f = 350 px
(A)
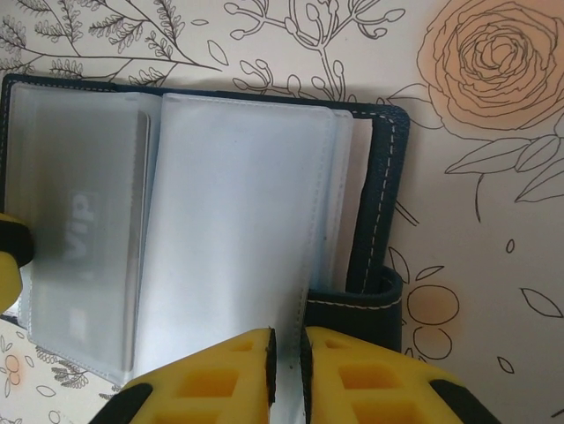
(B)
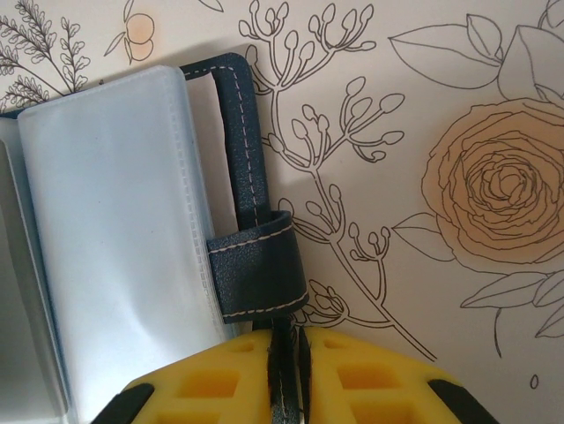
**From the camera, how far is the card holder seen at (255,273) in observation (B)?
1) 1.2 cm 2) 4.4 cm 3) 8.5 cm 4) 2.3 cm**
3) 8.5 cm

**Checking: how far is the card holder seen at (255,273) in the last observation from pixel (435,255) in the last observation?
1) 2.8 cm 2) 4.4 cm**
2) 4.4 cm

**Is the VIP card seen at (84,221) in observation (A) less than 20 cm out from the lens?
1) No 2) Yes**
2) Yes

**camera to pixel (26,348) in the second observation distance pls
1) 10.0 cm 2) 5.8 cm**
1) 10.0 cm

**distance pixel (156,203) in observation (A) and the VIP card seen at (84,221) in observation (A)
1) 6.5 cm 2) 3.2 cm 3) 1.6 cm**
2) 3.2 cm

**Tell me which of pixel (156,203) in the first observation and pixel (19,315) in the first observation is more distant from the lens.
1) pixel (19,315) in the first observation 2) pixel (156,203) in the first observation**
1) pixel (19,315) in the first observation

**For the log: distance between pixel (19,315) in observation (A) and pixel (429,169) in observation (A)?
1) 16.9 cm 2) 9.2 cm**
1) 16.9 cm

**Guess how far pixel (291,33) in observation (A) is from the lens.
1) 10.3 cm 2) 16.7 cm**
1) 10.3 cm

